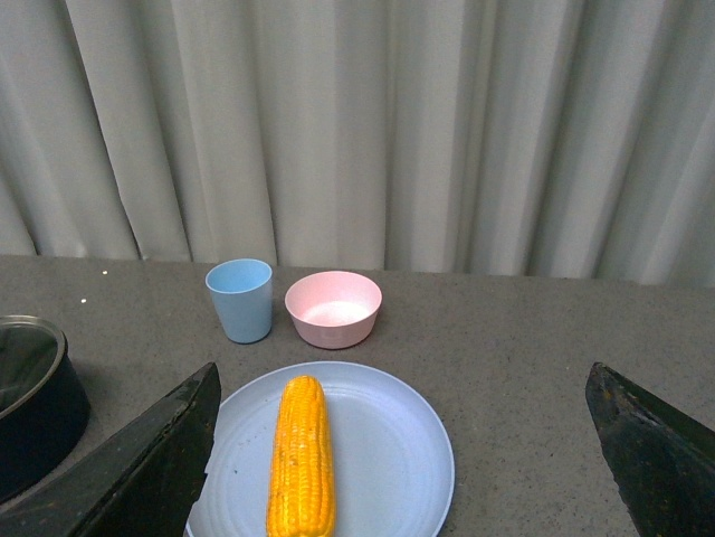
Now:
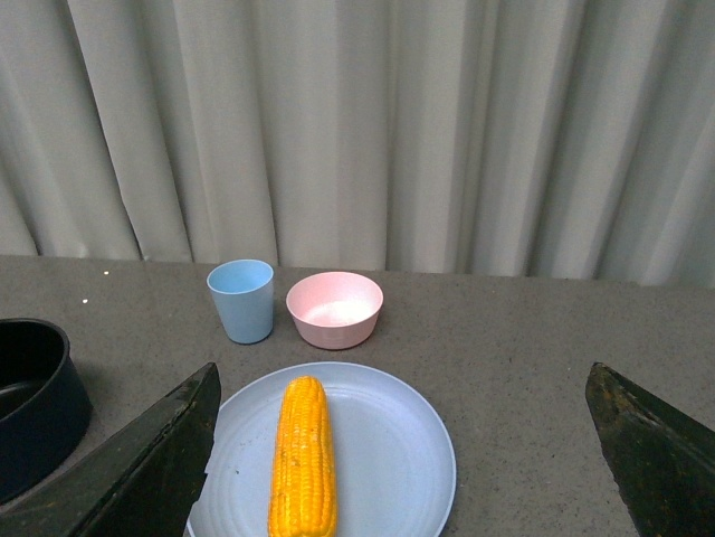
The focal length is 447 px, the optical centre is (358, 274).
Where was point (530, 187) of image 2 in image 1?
[528, 186]
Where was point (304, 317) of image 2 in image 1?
[303, 316]
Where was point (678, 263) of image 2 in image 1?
[677, 262]
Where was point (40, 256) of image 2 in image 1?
[39, 256]
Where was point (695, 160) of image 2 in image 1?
[693, 159]
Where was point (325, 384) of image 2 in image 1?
[324, 383]
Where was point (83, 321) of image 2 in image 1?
[81, 321]
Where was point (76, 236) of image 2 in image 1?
[75, 236]
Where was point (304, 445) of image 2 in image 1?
[302, 445]
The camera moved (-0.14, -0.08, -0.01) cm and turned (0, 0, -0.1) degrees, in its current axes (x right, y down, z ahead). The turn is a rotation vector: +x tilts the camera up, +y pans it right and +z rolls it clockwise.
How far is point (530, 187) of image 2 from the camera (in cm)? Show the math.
Same point in image 1: (528, 186)
Lens distortion: small
Corrected for the turn = (528, 186) rotated by (0, 0, 0.1) degrees = (528, 186)
Shift in x = 528 - 530 = -2 px, too small to triangulate
Estimated depth ≈ 61.7 cm
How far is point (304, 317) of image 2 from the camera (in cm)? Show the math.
Same point in image 1: (303, 316)
Lens distortion: small
Corrected for the turn = (303, 316) rotated by (0, 0, 0.1) degrees = (303, 316)
Shift in x = 303 - 304 = -1 px, too small to triangulate
Estimated depth ≈ 57.3 cm
